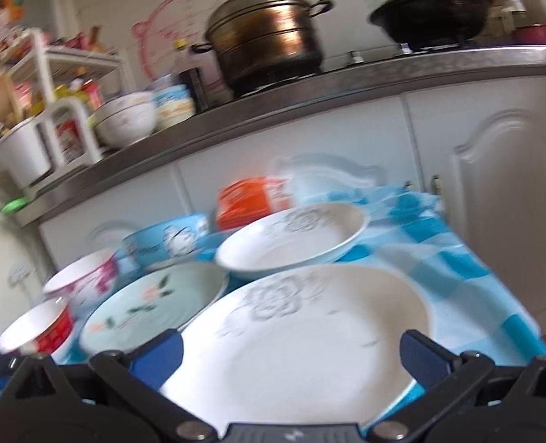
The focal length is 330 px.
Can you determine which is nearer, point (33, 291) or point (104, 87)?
point (33, 291)

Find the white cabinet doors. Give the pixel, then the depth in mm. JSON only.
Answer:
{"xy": [497, 209], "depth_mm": 525}

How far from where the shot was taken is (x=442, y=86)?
472 millimetres

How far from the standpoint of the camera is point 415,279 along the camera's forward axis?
268 millimetres

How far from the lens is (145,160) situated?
551mm

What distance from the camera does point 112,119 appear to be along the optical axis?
541 millimetres

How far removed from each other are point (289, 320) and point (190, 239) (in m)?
0.184

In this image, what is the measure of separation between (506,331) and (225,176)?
481 millimetres

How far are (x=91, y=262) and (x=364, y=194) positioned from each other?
0.446 meters

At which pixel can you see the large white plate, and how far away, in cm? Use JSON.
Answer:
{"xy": [309, 343], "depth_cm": 23.0}

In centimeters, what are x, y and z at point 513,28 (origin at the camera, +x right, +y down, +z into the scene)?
(65.2, -56.9, 63.5)

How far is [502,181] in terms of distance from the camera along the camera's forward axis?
0.507m

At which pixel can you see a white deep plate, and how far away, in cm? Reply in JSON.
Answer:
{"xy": [295, 240], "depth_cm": 42.7}

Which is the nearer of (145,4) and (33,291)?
(33,291)

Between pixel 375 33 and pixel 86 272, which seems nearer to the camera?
pixel 86 272

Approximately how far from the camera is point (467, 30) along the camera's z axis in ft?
1.827

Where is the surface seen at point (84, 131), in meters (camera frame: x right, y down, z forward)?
(-0.364, -0.180, 0.555)

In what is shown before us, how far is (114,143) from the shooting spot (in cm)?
57.6

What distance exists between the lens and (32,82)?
545mm

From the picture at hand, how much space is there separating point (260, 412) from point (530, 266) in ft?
2.203
